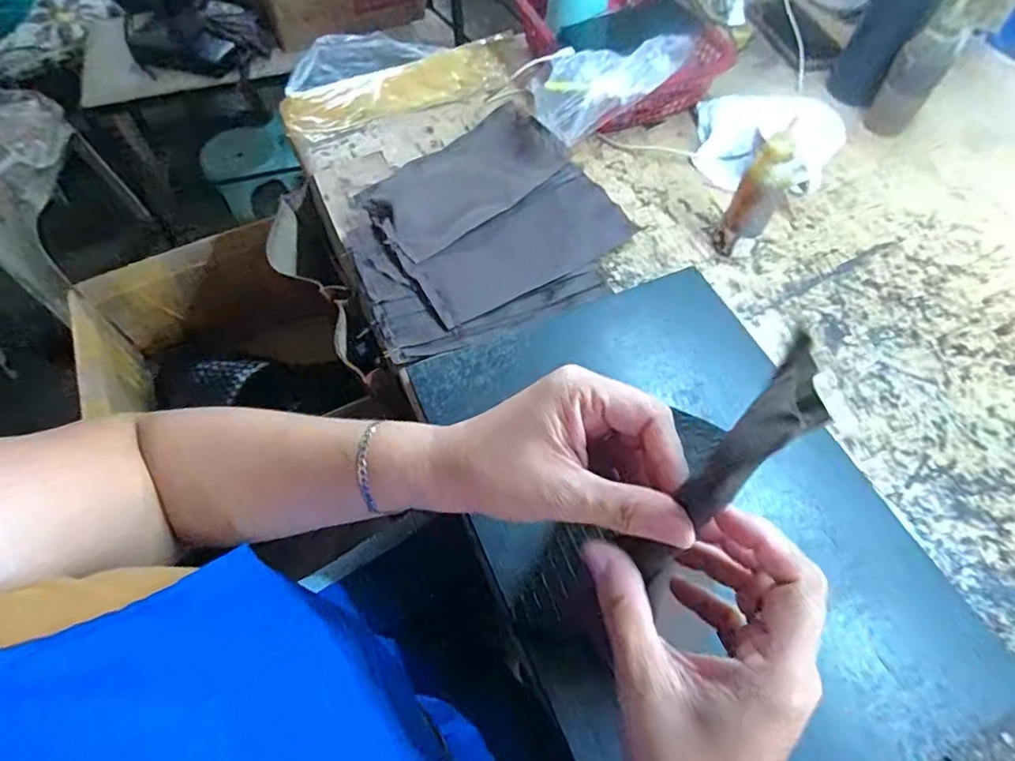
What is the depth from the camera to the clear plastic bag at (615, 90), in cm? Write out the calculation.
Edges: (545, 128), (688, 35)
Real size across the view: about 18.5 cm
Size in the image = sqrt((688 - 545)^2 + (128 - 35)^2) = 171 px
Focal length: about 570 px
Depth = focal length * real size / size in the image = 570 * 18.5 / 171 = 61.7 cm
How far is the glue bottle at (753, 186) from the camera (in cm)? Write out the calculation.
Edges: (788, 130), (724, 256)
Real size across the view: about 13.5 cm
Size in the image = sqrt((788 - 724)^2 + (256 - 130)^2) = 141 px
Depth = focal length * real size / size in the image = 570 * 13.5 / 141 = 54.6 cm
